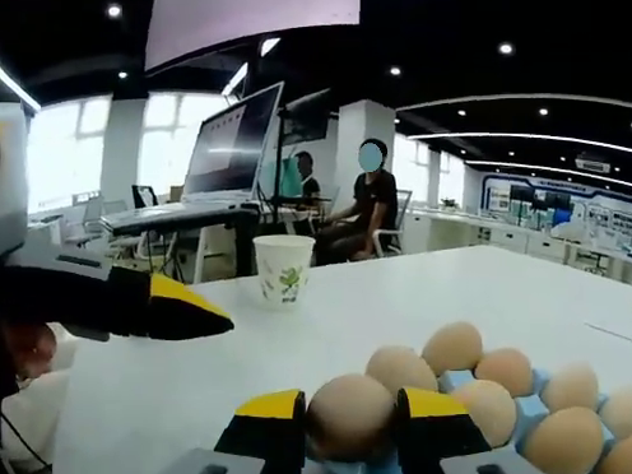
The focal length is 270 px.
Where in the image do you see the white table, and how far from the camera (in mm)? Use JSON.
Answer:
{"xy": [551, 301], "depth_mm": 329}

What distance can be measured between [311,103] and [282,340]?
1.650m

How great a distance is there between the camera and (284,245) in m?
0.292

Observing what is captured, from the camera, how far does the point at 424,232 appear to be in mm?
2977

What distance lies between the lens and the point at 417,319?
292mm

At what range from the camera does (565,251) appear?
5.319 ft

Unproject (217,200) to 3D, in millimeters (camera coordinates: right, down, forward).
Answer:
(-198, -75, 511)

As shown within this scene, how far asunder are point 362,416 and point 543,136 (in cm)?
556.0

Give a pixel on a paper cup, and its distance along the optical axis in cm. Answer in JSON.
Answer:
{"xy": [283, 268], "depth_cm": 29.3}

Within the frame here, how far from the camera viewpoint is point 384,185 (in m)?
1.831

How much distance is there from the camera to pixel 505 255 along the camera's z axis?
28.61 inches

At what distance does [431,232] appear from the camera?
2944 millimetres

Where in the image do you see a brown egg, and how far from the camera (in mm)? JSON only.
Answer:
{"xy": [349, 414], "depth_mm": 90}

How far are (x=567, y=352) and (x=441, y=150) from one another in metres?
5.998

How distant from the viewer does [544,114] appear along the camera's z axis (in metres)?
2.783

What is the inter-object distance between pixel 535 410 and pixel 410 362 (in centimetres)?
8.0

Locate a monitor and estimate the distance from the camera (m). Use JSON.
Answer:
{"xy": [229, 144], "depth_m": 0.542}

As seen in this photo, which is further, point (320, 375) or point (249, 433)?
point (320, 375)

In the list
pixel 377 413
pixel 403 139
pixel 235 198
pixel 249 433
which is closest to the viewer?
pixel 249 433

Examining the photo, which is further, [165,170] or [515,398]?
[165,170]

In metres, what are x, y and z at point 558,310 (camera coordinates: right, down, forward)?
(0.388, 0.108, 0.290)
